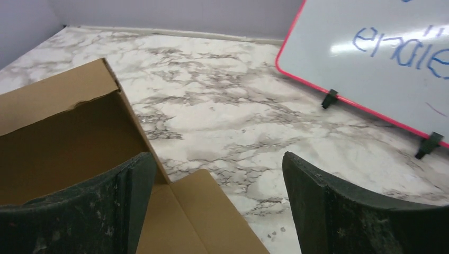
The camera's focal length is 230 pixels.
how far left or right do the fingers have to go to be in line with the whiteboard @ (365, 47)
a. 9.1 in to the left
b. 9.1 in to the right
b
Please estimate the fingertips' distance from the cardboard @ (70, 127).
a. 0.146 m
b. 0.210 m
a
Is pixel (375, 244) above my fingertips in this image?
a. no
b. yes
a
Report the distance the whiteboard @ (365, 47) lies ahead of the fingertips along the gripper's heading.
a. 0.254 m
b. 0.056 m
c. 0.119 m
a
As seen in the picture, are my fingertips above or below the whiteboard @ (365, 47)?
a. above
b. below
b
